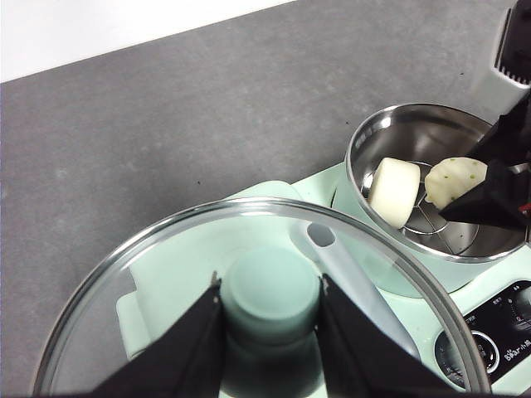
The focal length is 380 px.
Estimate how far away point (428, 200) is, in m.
0.318
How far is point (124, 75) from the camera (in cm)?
55.6
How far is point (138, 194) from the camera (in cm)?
44.7
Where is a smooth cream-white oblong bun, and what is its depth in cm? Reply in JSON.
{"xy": [397, 177], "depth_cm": 32.9}
